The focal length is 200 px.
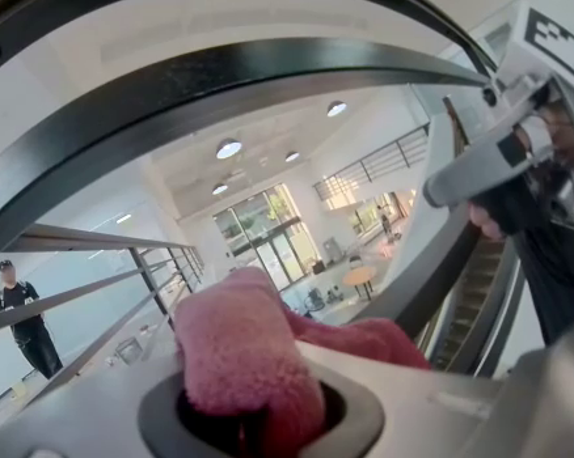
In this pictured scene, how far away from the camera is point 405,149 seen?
4.90 meters

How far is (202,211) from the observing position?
22.398 ft

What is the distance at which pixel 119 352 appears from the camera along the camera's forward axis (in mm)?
1116

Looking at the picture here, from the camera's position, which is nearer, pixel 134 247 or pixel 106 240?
pixel 106 240

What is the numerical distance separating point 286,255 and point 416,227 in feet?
17.46

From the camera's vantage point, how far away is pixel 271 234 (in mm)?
7336

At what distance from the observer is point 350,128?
598.4 cm

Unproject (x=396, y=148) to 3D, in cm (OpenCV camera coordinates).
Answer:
(303.6, -219.9, 508.9)

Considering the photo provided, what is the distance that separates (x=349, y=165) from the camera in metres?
6.38

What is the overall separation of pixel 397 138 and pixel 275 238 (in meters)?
5.06

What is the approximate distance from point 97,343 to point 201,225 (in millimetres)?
6889

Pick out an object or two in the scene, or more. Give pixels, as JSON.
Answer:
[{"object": "handrail", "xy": [156, 93]}, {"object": "cloth", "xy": [237, 355]}]

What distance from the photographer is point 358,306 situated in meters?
5.28

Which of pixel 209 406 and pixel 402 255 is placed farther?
pixel 402 255

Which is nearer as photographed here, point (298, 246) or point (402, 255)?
point (402, 255)

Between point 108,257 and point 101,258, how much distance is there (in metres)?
0.15

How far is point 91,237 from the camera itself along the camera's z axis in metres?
0.56

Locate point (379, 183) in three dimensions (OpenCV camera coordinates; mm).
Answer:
(2801, -1365, 5842)
